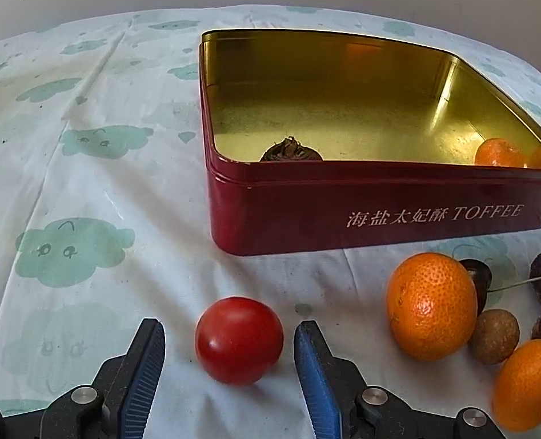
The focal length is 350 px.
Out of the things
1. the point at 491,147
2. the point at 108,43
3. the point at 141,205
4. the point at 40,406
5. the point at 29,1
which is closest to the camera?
the point at 40,406

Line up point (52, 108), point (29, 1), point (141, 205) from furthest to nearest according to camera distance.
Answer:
1. point (29, 1)
2. point (52, 108)
3. point (141, 205)

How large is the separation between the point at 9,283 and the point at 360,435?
163mm

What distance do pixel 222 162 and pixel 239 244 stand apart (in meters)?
0.04

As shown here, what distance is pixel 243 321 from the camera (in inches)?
4.38

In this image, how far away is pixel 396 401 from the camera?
0.244 feet

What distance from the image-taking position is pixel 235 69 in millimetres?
266

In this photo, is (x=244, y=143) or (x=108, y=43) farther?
(x=108, y=43)

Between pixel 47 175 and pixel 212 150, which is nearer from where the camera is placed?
pixel 212 150

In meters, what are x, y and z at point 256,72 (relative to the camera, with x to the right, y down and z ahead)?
(-0.009, -0.121, 0.272)

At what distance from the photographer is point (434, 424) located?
0.229ft

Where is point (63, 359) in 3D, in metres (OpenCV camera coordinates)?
(-0.082, 0.056, 0.115)

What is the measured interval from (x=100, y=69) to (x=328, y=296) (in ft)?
1.01

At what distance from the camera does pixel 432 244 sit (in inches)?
6.94

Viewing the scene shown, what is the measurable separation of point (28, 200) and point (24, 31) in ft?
2.04

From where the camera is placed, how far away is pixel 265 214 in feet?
0.47

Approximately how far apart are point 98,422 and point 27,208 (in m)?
0.15

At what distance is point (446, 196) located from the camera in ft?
0.50

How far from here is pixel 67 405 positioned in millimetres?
63

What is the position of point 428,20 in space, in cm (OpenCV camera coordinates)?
(35.4, -43.0, 61.9)

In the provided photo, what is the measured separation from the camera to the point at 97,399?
0.07 metres

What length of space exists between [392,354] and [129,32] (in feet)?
1.51

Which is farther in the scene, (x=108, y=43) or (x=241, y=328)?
(x=108, y=43)
